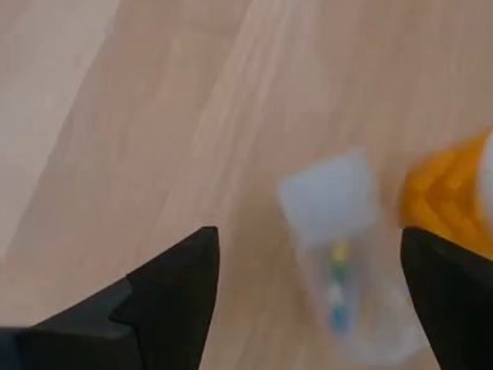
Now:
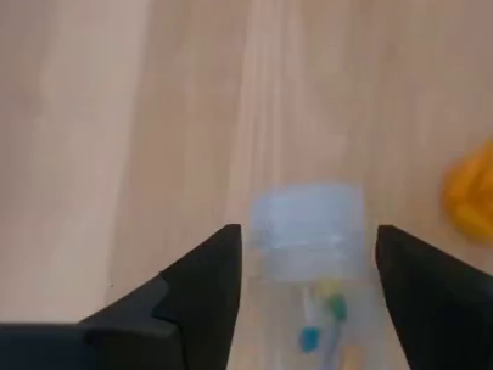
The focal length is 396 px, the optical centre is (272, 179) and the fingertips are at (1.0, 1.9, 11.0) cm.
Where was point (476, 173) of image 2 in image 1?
[446, 169]
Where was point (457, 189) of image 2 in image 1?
[419, 182]
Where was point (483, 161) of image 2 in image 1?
[454, 158]
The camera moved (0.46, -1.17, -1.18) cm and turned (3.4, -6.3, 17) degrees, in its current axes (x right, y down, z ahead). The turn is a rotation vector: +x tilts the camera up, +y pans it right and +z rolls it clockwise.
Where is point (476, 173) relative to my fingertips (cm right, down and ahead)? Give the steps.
In image 1: (446, 169)
Lens distortion: small
With the camera's turn undone = (446, 169) rotated by (-3.4, 6.3, -17) degrees = (492, 133)
Shift in y = 133 − 173 = -40 px
Pixels from centre = 133 − 179 = -46 px
Depth = (focal length × move down − pixels from centre × move ahead) ÷ shift = (396 × (-1.17) − (-46) × (-1.18)) ÷ (-40) = (-463.32 − 54.28) ÷ (-40) = -517.6 ÷ (-40) = 12.9 cm
Right of the camera = (x − centre x) × depth ÷ focal length = (476 − 272) × 12.9 ÷ 396 = 6.6 cm
Down from the camera = (y − centre y) × depth ÷ focal length = (173 − 179) × 12.9 ÷ 396 = -0.2 cm
From the fingertips = (right, down, depth) − fingertips = (6.6, -0.2, 12.9) − (1.0, 1.9, 11.0) = (5.6, -2.1, 1.9) cm
If I closed now, would that point be between the fingertips? no
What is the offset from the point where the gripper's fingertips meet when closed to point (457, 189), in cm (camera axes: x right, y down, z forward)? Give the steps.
In image 1: (419, 182)
Lens distortion: small
With the camera's turn undone = (419, 182) rotated by (-3.4, 6.3, -17) degrees = (468, 154)
Shift in y = 154 − 189 = -35 px
Pixels from centre = 154 − 179 = -25 px
Depth = (focal length × move down − pixels from centre × move ahead) ÷ shift = (396 × (-1.17) − (-25) × (-1.18)) ÷ (-35) = (-463.32 − 29.5) ÷ (-35) = -492.82 ÷ (-35) = 14.1 cm
Right of the camera = (x − centre x) × depth ÷ focal length = (457 − 272) × 14.1 ÷ 396 = 6.6 cm
Down from the camera = (y − centre y) × depth ÷ focal length = (189 − 179) × 14.1 ÷ 396 = 0.4 cm
From the fingertips = (right, down, depth) − fingertips = (6.6, 0.4, 14.1) − (1.0, 1.9, 11.0) = (5.6, -1.5, 3.1) cm
If I closed now, would that point be between the fingertips? no
